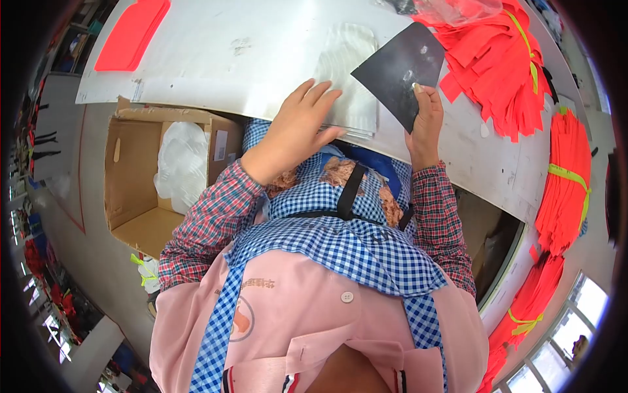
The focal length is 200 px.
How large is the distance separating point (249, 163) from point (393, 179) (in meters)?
0.340

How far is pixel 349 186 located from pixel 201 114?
11.77 inches

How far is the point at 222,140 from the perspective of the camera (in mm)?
367

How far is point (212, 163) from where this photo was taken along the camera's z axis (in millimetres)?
340

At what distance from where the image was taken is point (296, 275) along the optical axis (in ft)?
0.575

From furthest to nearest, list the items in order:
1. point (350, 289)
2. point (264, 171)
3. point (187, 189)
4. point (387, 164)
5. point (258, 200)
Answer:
point (187, 189) → point (387, 164) → point (258, 200) → point (264, 171) → point (350, 289)

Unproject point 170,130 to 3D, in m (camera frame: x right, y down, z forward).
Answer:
(-0.494, -0.235, 0.532)

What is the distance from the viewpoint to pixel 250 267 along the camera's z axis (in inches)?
7.07

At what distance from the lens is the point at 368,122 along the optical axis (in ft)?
1.198

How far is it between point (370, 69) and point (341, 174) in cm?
20.3

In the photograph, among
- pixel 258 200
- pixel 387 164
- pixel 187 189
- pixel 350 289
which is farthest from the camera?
pixel 187 189

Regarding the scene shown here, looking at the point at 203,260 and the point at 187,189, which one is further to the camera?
the point at 187,189

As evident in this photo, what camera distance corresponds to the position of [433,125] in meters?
0.271

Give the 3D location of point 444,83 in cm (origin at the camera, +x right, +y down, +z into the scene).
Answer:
(32.7, -29.2, 36.6)

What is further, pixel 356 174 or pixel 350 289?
pixel 356 174

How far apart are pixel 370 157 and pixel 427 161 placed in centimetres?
19.2

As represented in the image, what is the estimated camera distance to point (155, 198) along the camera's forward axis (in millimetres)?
611

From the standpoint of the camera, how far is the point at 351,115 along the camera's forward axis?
1.188ft

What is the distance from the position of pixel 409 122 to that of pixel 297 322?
32.5 cm

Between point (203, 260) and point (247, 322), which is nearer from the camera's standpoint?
point (247, 322)

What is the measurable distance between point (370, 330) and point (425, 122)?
0.976ft

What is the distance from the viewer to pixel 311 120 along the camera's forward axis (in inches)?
9.85

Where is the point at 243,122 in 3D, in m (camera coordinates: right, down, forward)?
(-0.175, -0.189, 0.447)
